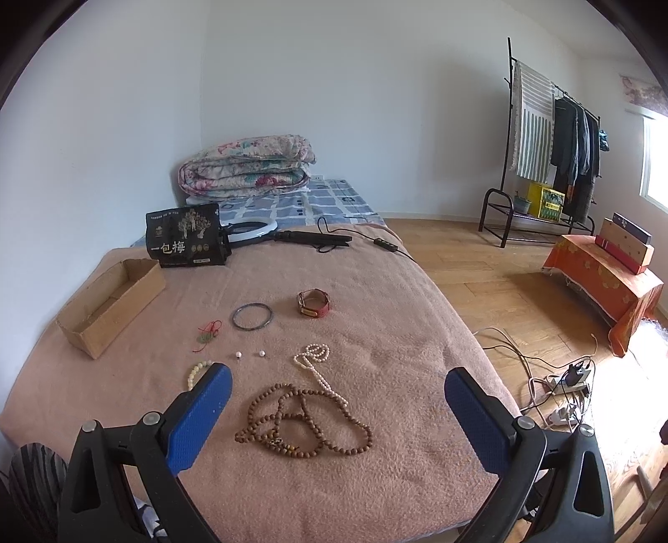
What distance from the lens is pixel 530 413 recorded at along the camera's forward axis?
52.3 cm

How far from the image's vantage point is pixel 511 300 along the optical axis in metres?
1.03

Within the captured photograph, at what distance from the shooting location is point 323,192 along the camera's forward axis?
1.34 meters

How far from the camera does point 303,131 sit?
1.50 m

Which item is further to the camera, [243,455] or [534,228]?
[534,228]

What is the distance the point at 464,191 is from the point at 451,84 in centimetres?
92.0

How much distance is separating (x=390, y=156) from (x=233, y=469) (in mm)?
1927

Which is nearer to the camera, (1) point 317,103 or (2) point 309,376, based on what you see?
(2) point 309,376

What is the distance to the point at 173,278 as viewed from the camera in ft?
1.74

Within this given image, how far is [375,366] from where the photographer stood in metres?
0.34

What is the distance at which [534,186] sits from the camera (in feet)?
4.83

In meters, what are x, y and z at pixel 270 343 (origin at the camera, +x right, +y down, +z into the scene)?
(-0.098, 0.080, 0.373)

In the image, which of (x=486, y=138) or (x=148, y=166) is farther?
(x=486, y=138)

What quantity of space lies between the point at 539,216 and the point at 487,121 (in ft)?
2.88

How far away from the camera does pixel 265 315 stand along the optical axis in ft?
1.40

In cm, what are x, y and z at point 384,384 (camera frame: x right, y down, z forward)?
(6.2, 12.0, 31.0)

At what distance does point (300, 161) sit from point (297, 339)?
3.628 feet

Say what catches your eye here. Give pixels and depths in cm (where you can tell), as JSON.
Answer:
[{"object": "clothes rack", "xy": [551, 146]}, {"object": "brown bead necklace", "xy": [305, 422]}, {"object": "pale bead bracelet", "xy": [196, 370]}, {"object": "dark bangle", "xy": [253, 316]}, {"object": "red-strapped watch", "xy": [314, 304], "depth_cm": 45.0}, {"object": "black snack bag", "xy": [186, 242], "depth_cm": 56.0}]
